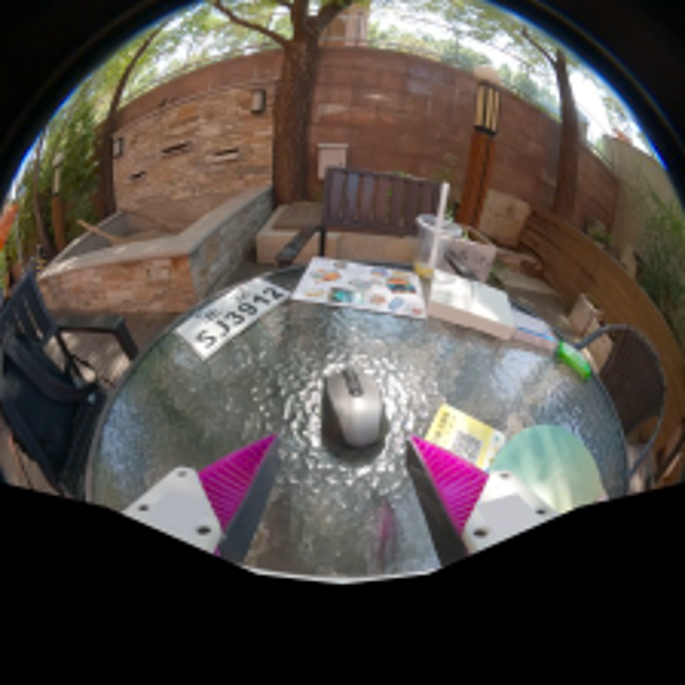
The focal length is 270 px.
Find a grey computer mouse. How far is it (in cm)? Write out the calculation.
Pixel: (353, 411)
Edge pixels: (322, 412), (383, 412)
Size in pixels = 383 - 322 = 61 px
True size ≈ 5.6 cm
Depth = focal length · true size / size in pixels = 270 · 5.6 / 61 = 24.8 cm
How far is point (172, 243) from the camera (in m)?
1.306
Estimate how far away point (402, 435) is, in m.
0.253
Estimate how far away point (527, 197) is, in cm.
260.7
